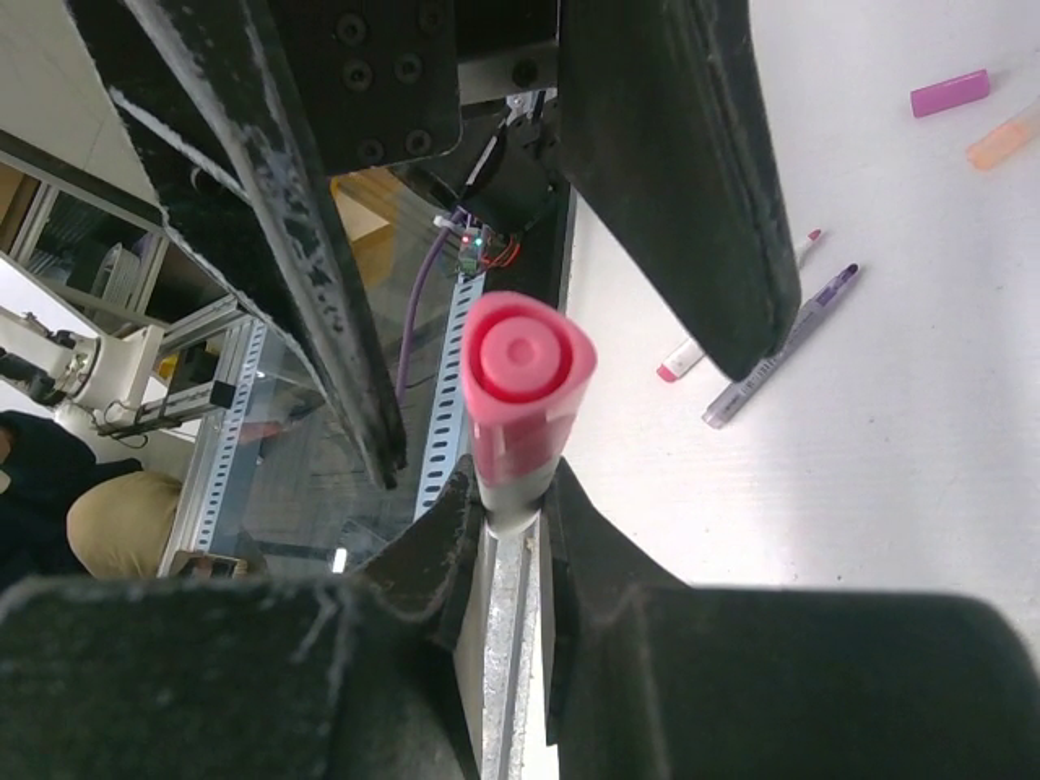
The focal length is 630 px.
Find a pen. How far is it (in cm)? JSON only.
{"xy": [821, 304], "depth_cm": 31.0}
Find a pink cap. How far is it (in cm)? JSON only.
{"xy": [528, 361], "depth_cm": 5.5}
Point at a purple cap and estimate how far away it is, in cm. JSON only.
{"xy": [951, 93], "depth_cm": 30.2}
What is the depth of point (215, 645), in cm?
3.2
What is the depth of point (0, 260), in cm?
179.6
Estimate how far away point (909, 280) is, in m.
0.293
